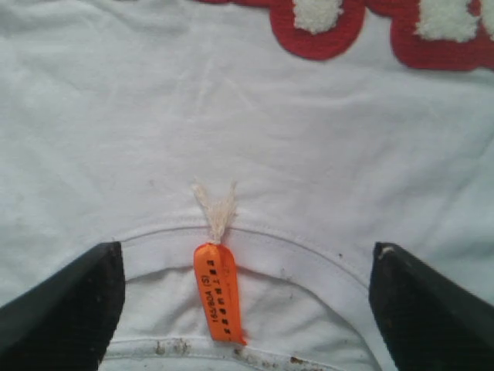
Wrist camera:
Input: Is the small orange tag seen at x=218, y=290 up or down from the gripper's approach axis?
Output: The gripper should go down.
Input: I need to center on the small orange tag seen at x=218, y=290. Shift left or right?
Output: Looks like left.
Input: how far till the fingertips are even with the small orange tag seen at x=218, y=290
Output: I'd say 1.5 inches.
